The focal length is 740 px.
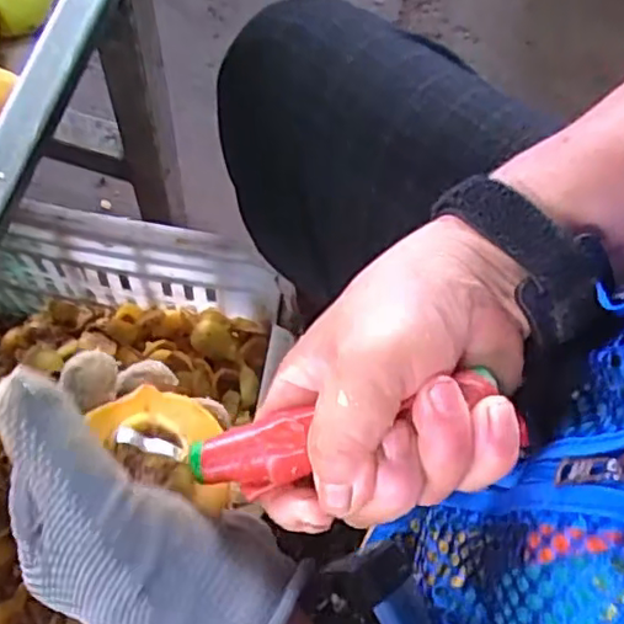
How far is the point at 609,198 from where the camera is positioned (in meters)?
0.26

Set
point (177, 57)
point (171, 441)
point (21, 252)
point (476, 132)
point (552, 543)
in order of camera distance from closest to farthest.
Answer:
point (552, 543) < point (171, 441) < point (476, 132) < point (21, 252) < point (177, 57)

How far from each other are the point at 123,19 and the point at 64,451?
0.39 meters

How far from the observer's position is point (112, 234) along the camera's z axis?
517 millimetres

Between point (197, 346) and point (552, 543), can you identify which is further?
point (197, 346)

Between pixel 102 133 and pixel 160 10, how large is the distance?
0.26 m

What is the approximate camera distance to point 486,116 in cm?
42.3

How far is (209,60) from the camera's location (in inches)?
34.62

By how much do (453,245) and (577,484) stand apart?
0.283ft

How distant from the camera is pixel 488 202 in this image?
258 mm

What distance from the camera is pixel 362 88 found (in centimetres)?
40.9

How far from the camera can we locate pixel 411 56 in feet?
1.42

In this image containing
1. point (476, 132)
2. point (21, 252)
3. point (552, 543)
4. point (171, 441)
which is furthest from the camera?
point (21, 252)

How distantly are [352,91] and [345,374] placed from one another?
0.23 m

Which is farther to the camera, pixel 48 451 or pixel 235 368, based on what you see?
pixel 235 368

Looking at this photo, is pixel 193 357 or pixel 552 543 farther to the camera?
pixel 193 357

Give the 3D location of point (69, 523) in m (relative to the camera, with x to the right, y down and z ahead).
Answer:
(-0.077, 0.068, 0.227)

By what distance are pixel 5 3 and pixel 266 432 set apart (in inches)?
12.02

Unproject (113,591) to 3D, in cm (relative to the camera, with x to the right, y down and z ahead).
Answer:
(-6.3, 8.9, 22.7)

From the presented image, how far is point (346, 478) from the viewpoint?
228 millimetres

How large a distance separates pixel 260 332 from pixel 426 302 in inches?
14.62

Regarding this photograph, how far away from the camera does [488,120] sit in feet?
1.38

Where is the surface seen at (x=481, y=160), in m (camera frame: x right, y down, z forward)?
(0.090, -0.080, 0.407)
